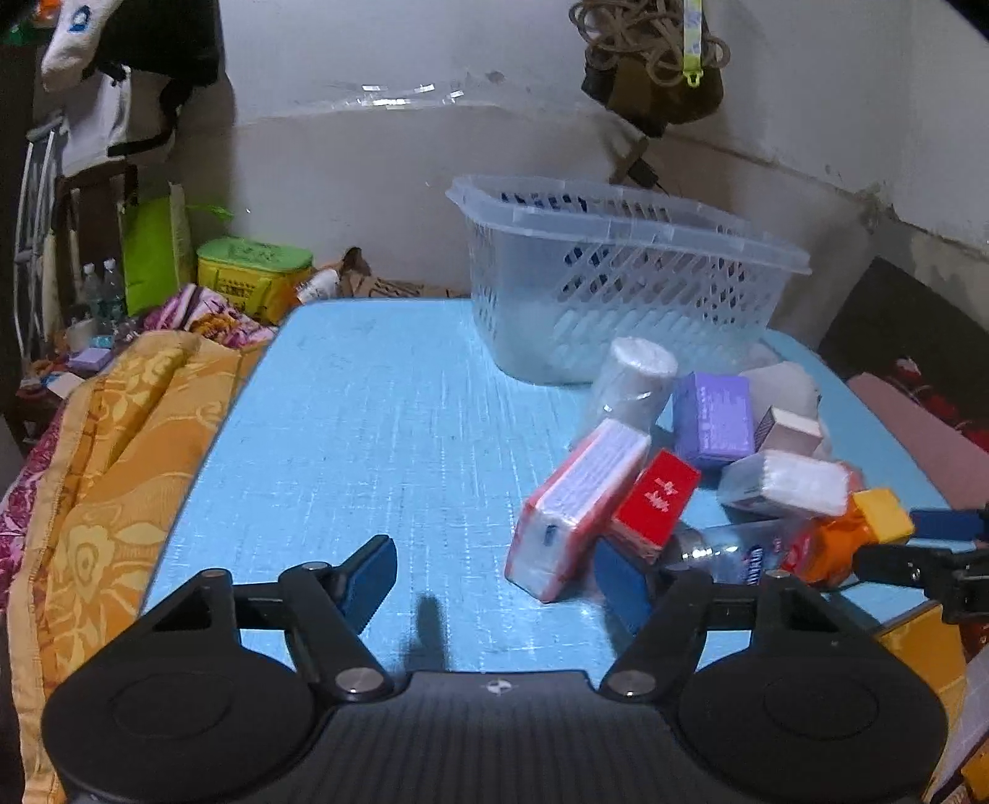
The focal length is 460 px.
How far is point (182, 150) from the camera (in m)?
0.78
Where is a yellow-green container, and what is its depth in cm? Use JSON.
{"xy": [253, 273], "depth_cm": 85.6}
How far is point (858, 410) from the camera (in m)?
0.36
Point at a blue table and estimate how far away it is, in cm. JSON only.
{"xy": [371, 421], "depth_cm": 27.9}
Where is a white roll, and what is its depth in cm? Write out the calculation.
Pixel: (630, 384)
Edges: (591, 384), (660, 413)
Size in the image = √((660 − 591)² + (413 − 384)²) = 75 px
Physical size ≈ 4.0 cm
Depth = focal length × physical size ÷ size in the image = 460 × 4.0 ÷ 75 = 24.5 cm
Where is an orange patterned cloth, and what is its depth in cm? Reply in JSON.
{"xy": [123, 464], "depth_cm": 49.0}
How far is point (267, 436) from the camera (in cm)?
25.9
